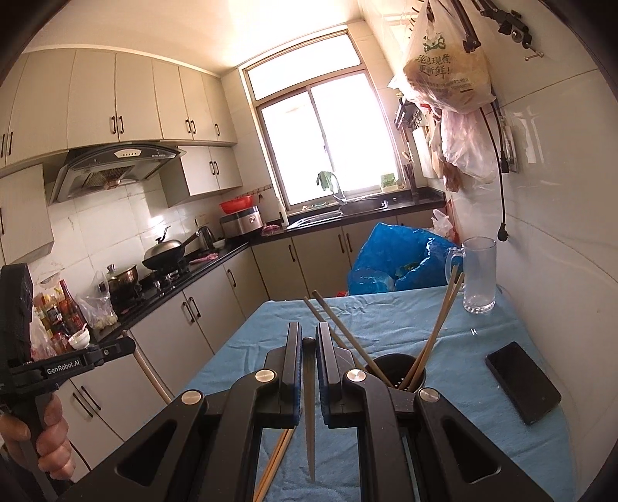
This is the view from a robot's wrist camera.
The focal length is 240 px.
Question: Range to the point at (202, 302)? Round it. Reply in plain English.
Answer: The point at (202, 302) lies at roughly 129cm from the camera.

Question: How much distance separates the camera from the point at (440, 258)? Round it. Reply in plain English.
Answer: From the lens, the point at (440, 258) is about 64cm away.

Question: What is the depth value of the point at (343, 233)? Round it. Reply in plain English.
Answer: In this image, the depth of the point at (343, 233) is roughly 155cm.

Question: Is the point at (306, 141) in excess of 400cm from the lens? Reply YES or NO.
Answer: NO

